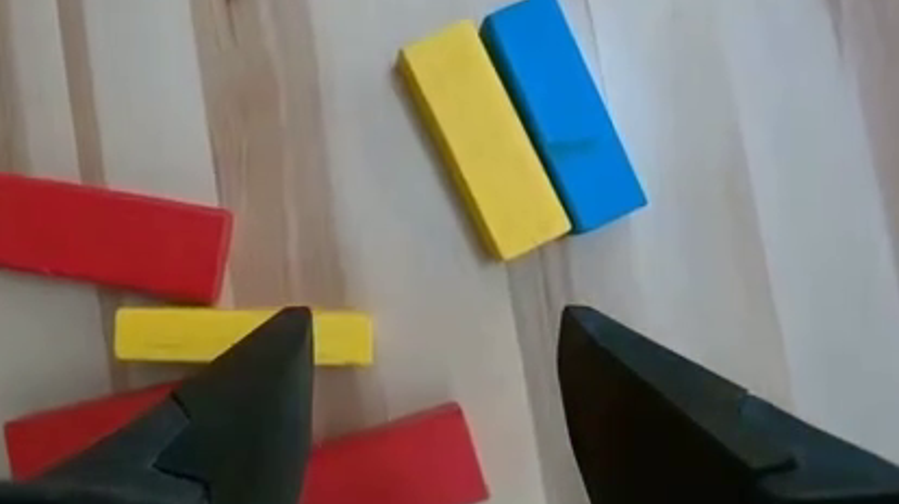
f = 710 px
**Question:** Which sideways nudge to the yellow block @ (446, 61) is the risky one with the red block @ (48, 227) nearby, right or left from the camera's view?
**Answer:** left

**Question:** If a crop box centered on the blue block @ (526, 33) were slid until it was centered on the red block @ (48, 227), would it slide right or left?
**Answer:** left

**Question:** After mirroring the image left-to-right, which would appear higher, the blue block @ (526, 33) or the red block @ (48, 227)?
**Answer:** the blue block

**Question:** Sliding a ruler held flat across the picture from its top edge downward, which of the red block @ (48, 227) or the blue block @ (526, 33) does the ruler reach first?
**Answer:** the blue block

